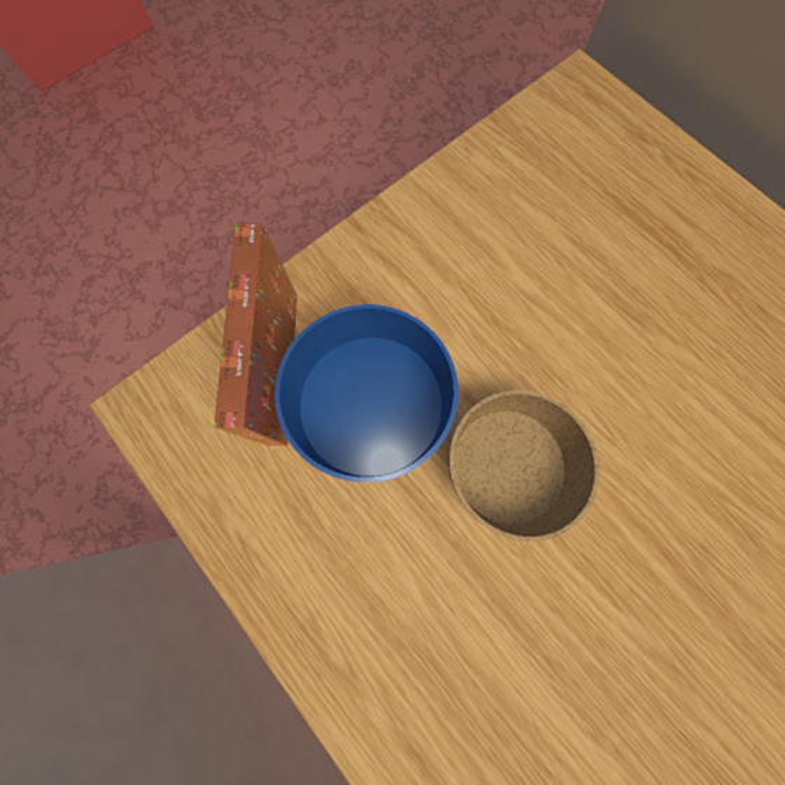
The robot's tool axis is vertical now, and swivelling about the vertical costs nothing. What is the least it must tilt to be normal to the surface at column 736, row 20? Roughly 90°
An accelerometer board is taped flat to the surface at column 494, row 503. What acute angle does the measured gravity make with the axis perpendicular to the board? Roughly 0°
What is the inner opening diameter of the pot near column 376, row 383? Roughly 13.7 cm
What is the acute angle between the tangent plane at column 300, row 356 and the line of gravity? Roughly 2°
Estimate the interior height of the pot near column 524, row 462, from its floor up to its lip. Roughly 4.3 cm
